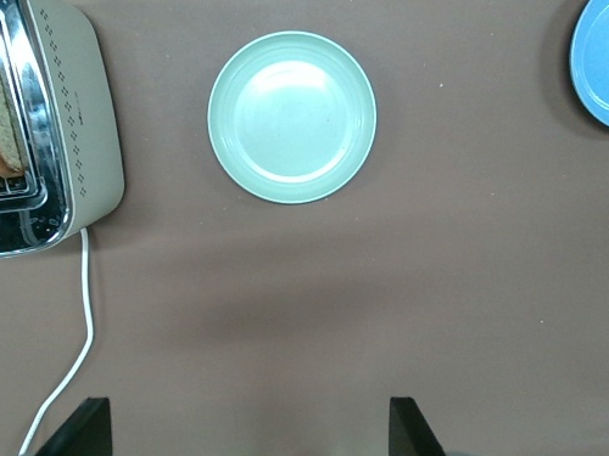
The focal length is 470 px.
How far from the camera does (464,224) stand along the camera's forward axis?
627 mm

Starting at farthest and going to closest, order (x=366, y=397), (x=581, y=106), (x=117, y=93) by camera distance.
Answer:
(x=366, y=397), (x=581, y=106), (x=117, y=93)

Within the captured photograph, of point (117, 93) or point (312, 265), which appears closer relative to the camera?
point (117, 93)

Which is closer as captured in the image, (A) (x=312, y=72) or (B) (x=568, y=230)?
(A) (x=312, y=72)

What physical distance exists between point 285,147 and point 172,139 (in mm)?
140

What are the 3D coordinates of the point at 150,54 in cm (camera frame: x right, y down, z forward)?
(-18.3, -20.7, 55.0)

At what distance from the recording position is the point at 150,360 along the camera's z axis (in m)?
0.637

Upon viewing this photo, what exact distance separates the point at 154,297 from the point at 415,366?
373mm

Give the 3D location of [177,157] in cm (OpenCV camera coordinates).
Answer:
(-15.8, -8.8, 57.9)

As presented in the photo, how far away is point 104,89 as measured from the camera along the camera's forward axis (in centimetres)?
52.8

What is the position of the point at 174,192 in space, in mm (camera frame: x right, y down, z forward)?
(-164, -44, 588)

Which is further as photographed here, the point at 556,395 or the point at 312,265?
the point at 556,395

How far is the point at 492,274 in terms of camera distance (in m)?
0.646

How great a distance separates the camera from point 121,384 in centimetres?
64.1

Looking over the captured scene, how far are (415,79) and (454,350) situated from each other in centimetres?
37.0

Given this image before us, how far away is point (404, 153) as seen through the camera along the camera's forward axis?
1.969 feet

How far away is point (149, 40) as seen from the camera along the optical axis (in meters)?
0.547

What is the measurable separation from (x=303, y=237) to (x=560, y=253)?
34.7 cm

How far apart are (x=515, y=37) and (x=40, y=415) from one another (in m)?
0.797

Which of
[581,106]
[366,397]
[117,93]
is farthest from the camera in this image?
[366,397]

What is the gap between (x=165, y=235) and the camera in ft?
1.966

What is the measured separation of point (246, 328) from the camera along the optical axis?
25.05 inches
